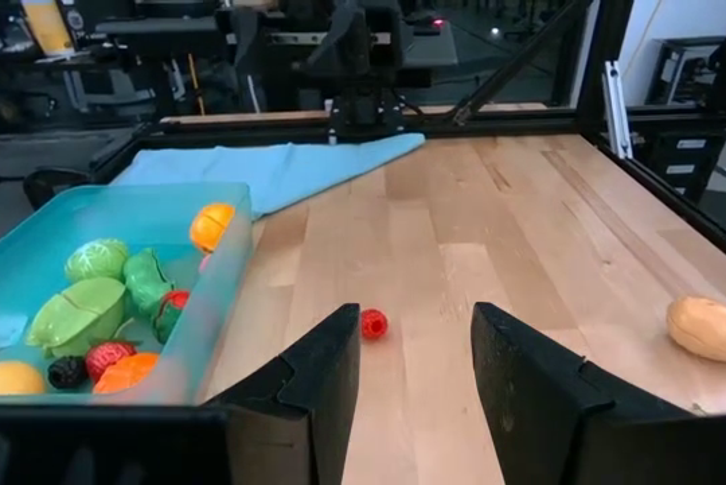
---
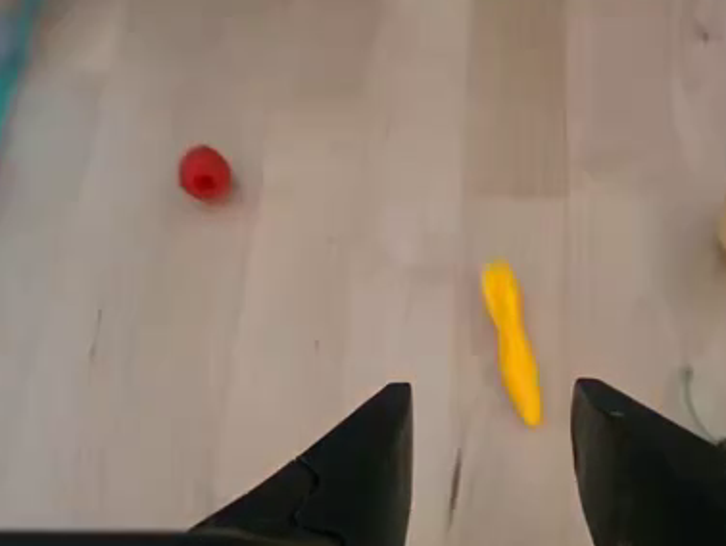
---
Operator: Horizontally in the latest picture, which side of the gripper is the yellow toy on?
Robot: right
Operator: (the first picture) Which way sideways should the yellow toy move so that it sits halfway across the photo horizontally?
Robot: right
